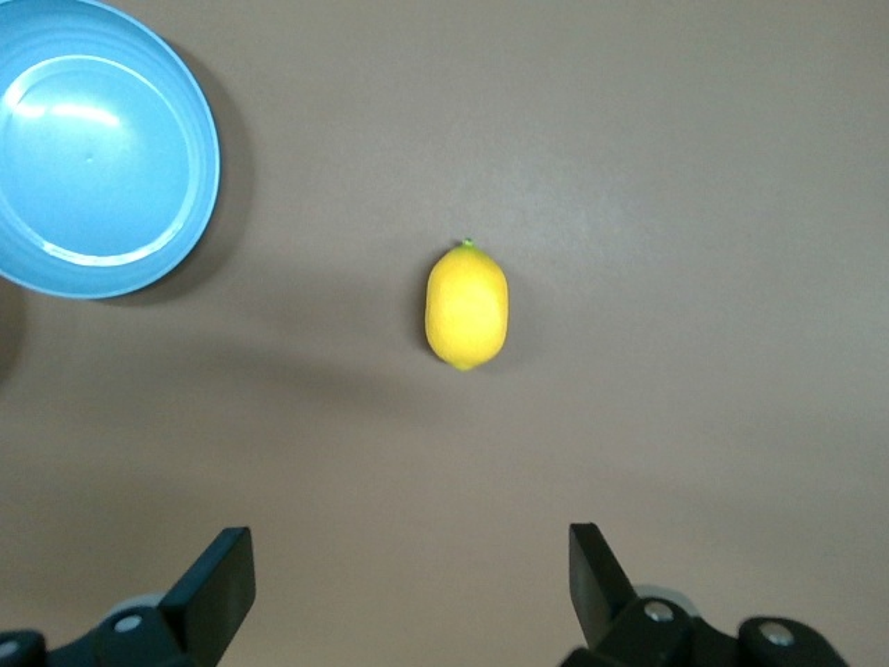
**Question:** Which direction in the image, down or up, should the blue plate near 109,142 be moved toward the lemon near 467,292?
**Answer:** down

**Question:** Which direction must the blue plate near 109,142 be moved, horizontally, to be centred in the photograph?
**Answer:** right

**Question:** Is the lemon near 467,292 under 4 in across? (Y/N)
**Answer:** Y

